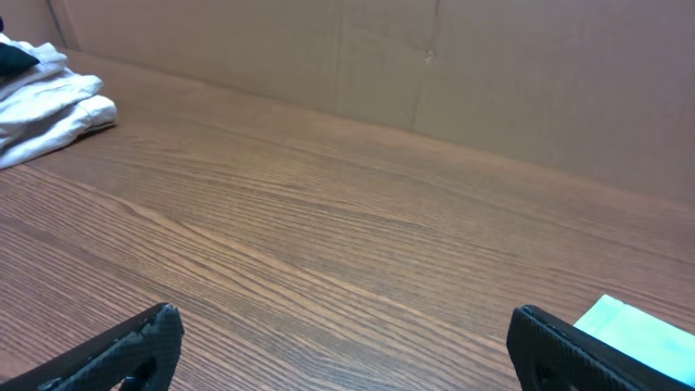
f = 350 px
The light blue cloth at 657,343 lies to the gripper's right.
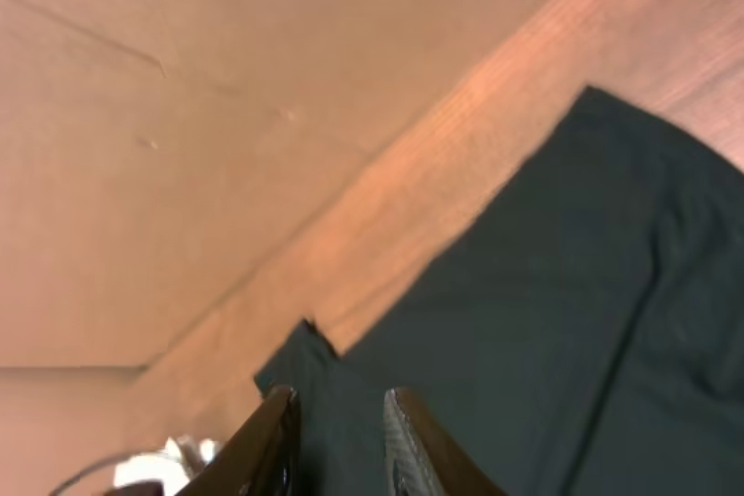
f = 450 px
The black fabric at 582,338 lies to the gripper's right.
